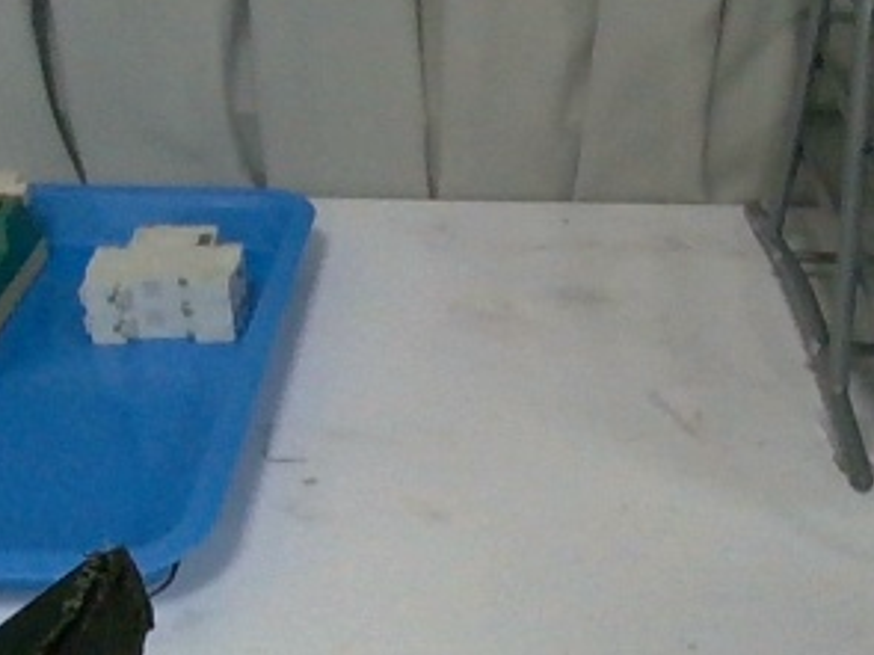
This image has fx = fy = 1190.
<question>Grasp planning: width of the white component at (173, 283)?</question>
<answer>81 mm</answer>
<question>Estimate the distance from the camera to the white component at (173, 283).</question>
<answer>602 mm</answer>
